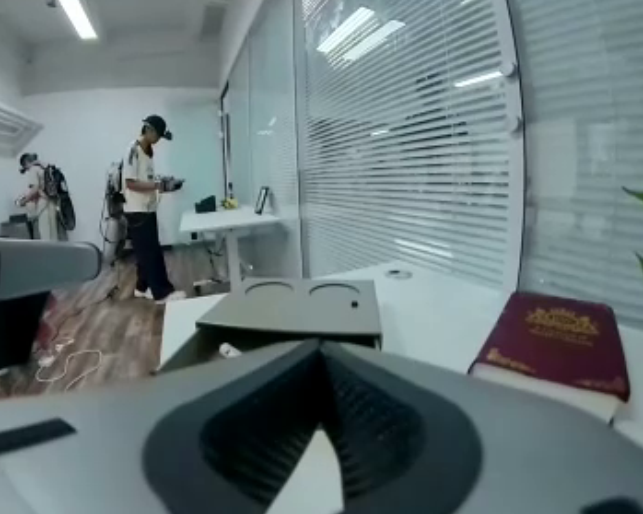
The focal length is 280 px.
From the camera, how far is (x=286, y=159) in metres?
1.53

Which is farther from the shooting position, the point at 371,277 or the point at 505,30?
the point at 371,277

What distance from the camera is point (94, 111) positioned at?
296.2 centimetres

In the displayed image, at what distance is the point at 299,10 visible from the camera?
109.9 centimetres

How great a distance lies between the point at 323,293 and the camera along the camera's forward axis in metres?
0.46

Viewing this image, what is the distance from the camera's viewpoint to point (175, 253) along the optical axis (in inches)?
147.85

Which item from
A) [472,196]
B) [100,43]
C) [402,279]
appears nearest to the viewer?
[472,196]

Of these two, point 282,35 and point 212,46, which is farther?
point 212,46

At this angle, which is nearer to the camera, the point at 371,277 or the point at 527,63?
the point at 527,63

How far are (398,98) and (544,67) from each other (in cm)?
40.8

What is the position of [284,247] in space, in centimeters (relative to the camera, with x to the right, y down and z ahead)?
(-23.8, -5.7, 178.1)

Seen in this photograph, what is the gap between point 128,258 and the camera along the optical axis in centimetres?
341.1

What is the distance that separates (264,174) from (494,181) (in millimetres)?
1762

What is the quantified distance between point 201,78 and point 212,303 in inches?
173.70

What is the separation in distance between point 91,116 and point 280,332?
181.76 inches

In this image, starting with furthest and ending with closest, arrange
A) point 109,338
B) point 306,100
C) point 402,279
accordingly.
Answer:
point 109,338, point 306,100, point 402,279

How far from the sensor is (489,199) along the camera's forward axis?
0.52 meters

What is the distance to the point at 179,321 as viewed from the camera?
46.4cm

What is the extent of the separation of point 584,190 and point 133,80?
487.0 cm

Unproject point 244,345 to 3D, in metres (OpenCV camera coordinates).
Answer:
(-0.106, 0.124, 0.379)

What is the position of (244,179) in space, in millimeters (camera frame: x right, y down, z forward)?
(-806, -783, 2721)

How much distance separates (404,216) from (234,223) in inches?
46.07

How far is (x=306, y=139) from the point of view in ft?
4.15
